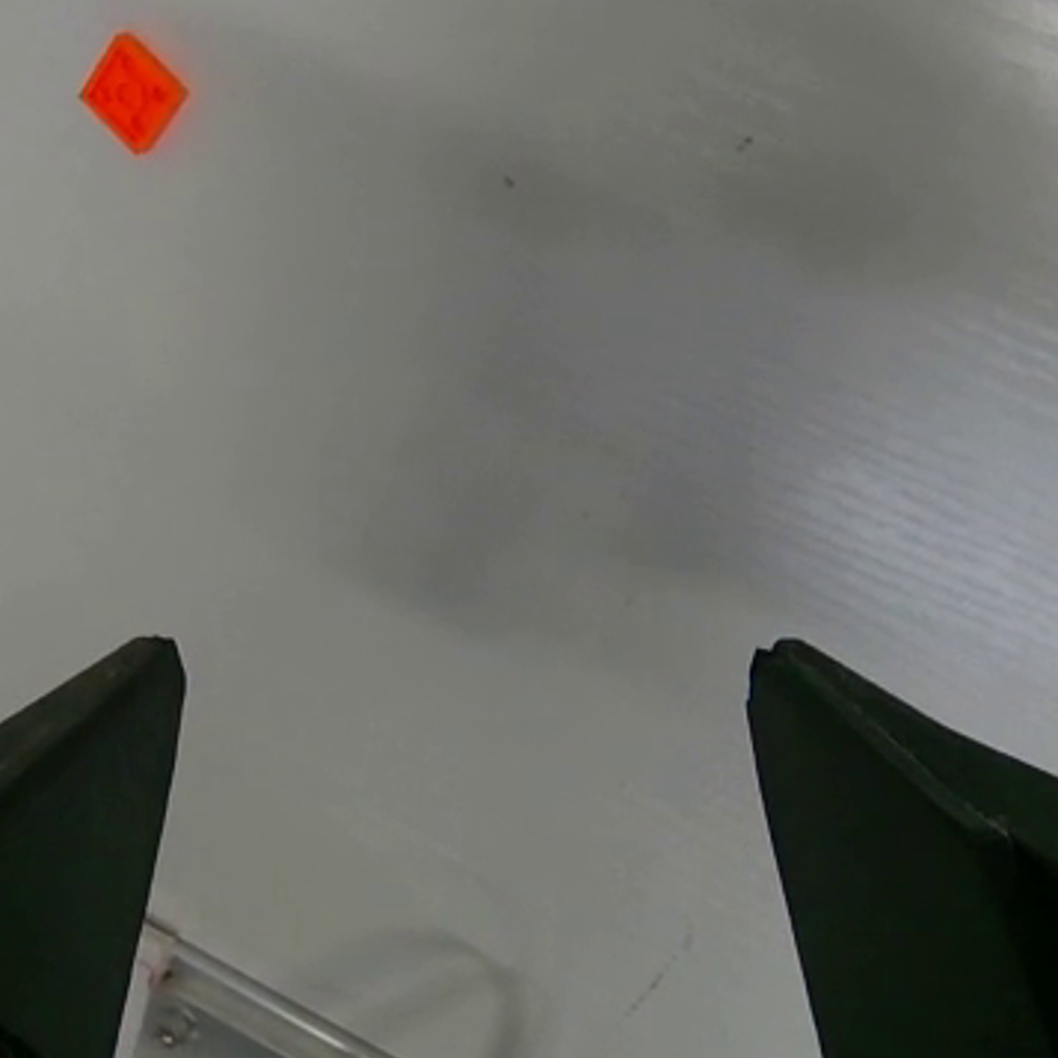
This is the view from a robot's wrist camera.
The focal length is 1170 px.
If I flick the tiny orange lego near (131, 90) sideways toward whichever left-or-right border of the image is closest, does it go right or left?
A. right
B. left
B
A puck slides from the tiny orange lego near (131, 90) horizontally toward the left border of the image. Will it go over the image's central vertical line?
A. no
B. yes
A
